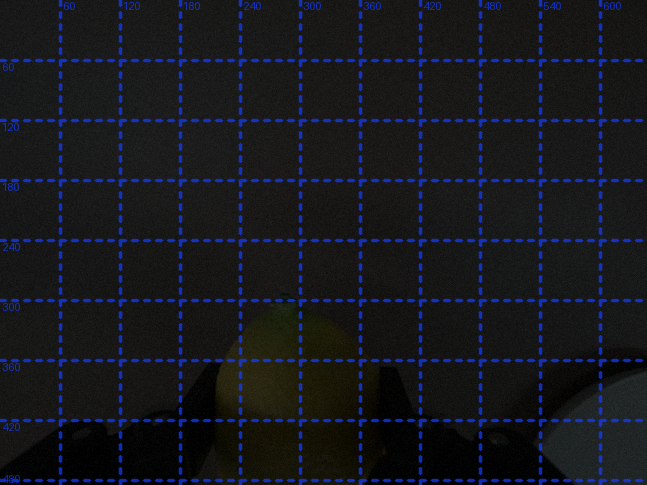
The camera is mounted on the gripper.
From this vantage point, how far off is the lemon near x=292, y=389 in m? Around 0.118 m
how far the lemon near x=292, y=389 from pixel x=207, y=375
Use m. Around 0.047 m
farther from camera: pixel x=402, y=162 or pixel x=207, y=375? Pixel x=402, y=162
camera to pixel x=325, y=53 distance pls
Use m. Around 0.239 m
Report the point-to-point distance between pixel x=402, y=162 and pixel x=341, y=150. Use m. Around 0.041 m
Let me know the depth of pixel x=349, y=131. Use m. Around 0.248 m
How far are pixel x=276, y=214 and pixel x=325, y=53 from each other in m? Around 0.103 m
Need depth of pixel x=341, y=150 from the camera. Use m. Around 0.250 m
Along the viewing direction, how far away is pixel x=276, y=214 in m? Around 0.253 m
